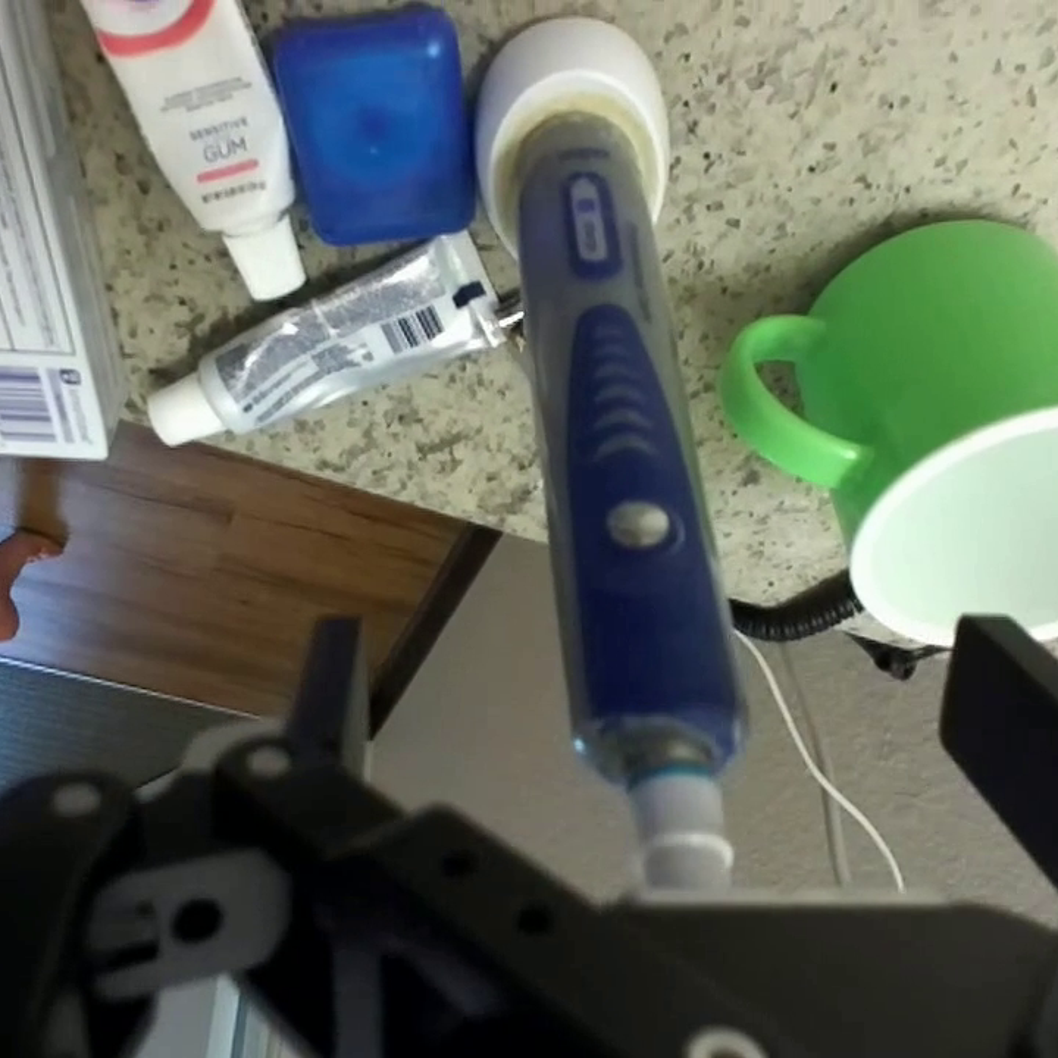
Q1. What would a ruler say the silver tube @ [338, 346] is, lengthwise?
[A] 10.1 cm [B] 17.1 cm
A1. [A] 10.1 cm

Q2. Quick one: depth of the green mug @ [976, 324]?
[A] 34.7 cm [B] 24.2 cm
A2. [B] 24.2 cm

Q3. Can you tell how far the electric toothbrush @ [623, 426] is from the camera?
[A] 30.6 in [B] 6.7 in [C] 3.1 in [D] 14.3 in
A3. [B] 6.7 in

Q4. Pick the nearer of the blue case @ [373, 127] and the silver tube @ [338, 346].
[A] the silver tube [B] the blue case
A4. [B] the blue case

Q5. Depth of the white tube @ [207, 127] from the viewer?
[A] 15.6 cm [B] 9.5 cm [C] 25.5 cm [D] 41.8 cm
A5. [C] 25.5 cm

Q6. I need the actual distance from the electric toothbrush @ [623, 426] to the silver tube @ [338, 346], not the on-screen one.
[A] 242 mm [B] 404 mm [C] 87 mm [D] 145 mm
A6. [D] 145 mm

